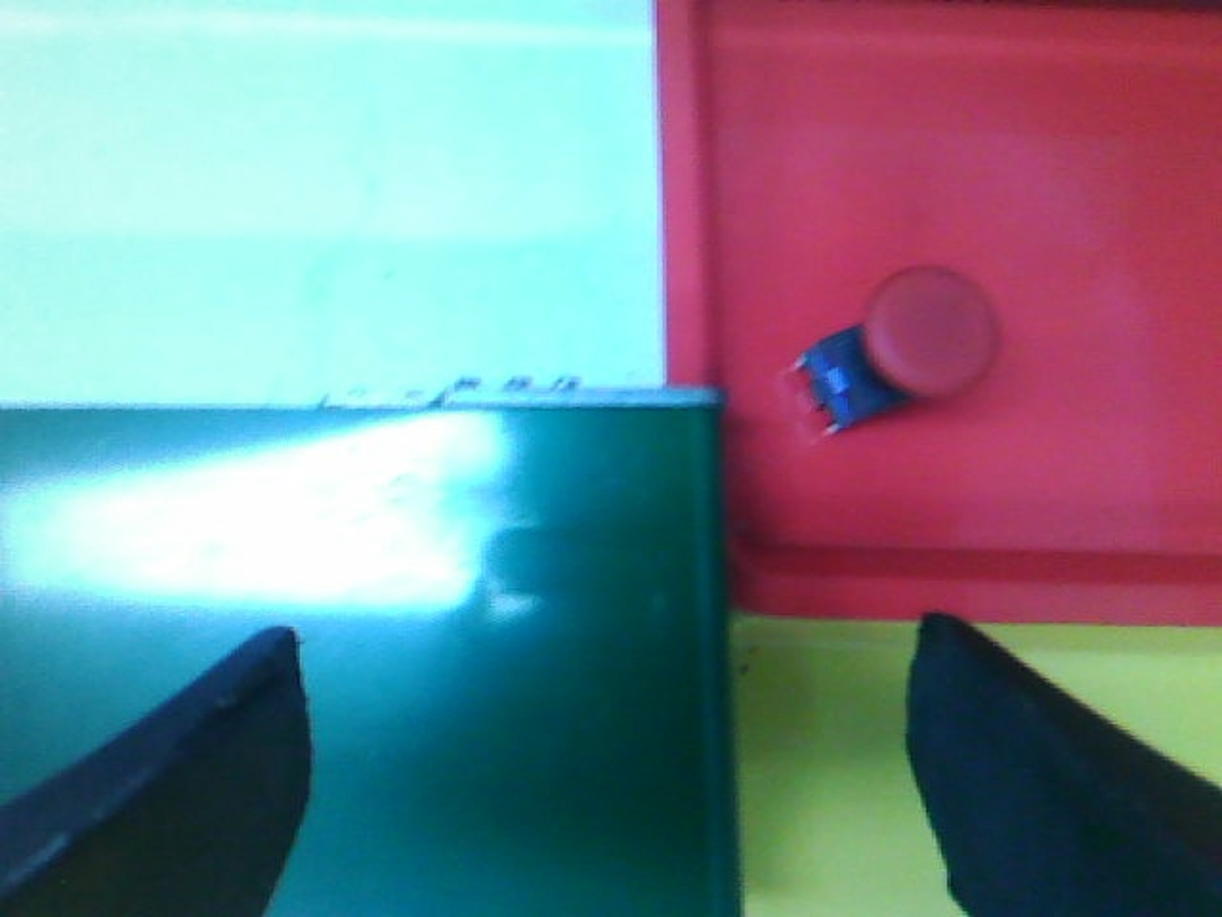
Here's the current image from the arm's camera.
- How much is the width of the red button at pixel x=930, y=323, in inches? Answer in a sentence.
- To grasp the red button at pixel x=930, y=323, the gripper must open about 1.4 in.
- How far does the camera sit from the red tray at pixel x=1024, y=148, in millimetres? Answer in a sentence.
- Along the camera's viewing axis, the red tray at pixel x=1024, y=148 is 353 mm out.
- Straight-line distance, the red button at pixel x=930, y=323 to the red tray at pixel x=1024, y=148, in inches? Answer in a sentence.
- The vector from the red button at pixel x=930, y=323 to the red tray at pixel x=1024, y=148 has a length of 5.3 in.
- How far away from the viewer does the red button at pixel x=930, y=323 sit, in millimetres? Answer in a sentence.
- Along the camera's viewing axis, the red button at pixel x=930, y=323 is 261 mm out.
